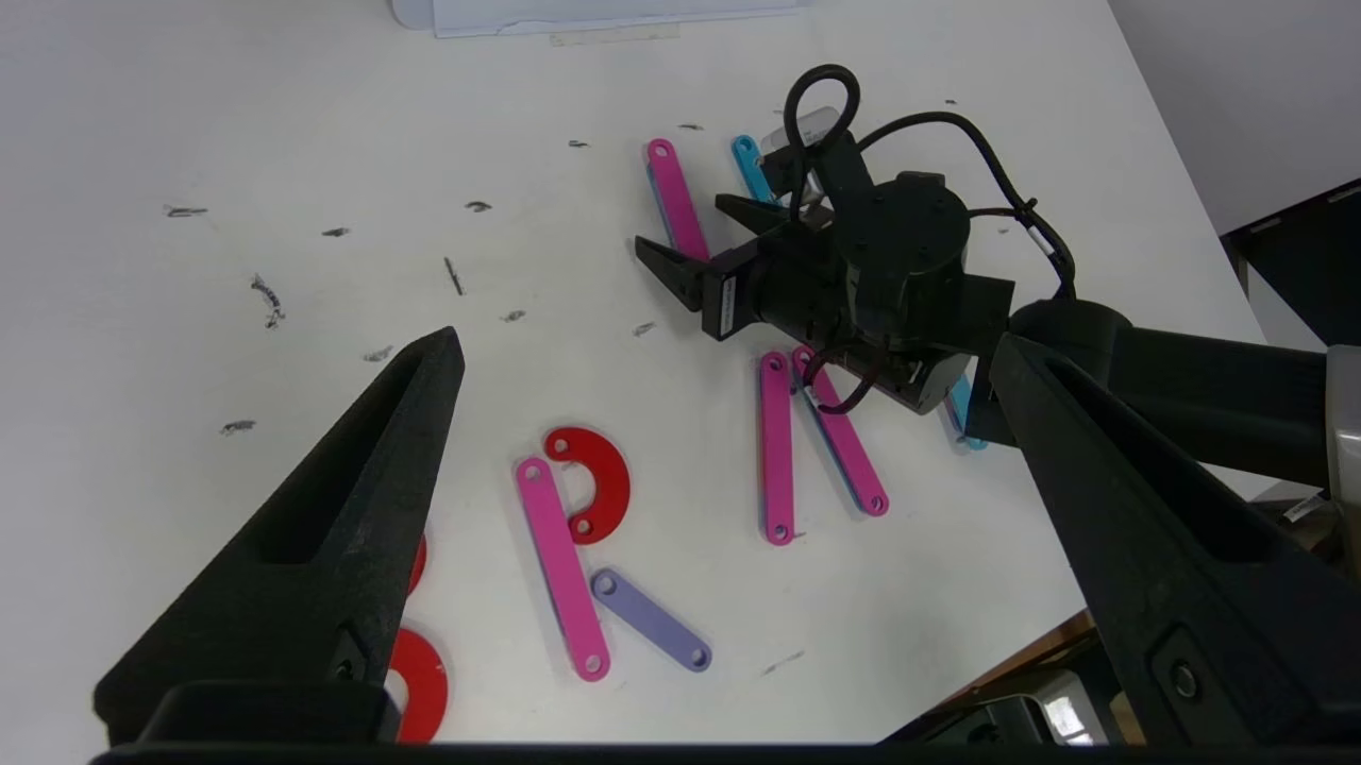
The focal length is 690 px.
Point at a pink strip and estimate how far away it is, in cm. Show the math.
Position in the image: (540, 500)
Edge pixels: (527, 459), (597, 680)
Apparent size = √((597 − 527)² + (680 − 459)²) = 232 px
Actual size ≈ 13.2 cm
Distance = focal length × actual size ÷ apparent size = 690 × 13.2 ÷ 232 = 39.3 cm
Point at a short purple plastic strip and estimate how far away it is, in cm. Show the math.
Position in the image: (625, 601)
Edge pixels: (593, 575), (708, 666)
Apparent size = √((708 − 593)² + (666 − 575)²) = 147 px
Actual size ≈ 9.0 cm
Distance = focal length × actual size ÷ apparent size = 690 × 9.0 ÷ 147 = 42.2 cm
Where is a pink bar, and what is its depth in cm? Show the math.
Position in the image: (777, 442)
Edge pixels: (775, 352), (778, 545)
Apparent size = √((778 − 775)² + (545 − 352)²) = 193 px
Actual size ≈ 13.1 cm
Distance = focal length × actual size ÷ apparent size = 690 × 13.1 ÷ 193 = 46.8 cm
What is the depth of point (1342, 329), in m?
0.923
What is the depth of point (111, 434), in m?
0.342
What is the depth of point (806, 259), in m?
0.388
